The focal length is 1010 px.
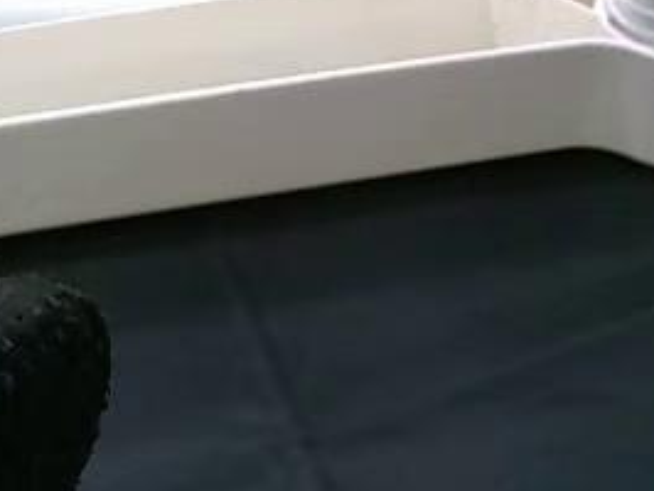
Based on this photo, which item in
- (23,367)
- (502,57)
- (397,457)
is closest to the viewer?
(23,367)

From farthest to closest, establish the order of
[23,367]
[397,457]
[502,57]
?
[502,57] → [397,457] → [23,367]

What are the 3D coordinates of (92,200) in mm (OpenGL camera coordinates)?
(-59, 12, -252)

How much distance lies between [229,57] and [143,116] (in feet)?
0.152

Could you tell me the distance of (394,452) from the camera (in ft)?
0.648

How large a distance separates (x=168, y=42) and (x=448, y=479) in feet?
0.483

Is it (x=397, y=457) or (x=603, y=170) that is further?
(x=603, y=170)

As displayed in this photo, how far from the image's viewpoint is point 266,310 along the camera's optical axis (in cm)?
23.1

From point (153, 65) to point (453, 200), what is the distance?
9.1cm

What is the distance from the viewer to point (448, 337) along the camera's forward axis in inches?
8.64

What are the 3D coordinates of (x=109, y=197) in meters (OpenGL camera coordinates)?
(-0.055, 0.012, -0.252)

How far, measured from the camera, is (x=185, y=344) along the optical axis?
0.739 feet

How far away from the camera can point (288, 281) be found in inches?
9.37

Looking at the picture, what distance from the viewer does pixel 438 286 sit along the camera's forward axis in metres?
0.232

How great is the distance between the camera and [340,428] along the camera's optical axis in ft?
0.668

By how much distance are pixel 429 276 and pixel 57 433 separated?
15.4cm

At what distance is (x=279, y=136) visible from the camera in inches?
9.88

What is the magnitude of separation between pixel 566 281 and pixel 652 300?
0.064 feet

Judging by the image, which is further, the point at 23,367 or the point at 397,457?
the point at 397,457

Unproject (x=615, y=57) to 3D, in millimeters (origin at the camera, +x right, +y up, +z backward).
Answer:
(71, 47, -246)

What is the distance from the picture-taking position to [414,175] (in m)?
0.265

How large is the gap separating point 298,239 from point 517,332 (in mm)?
61
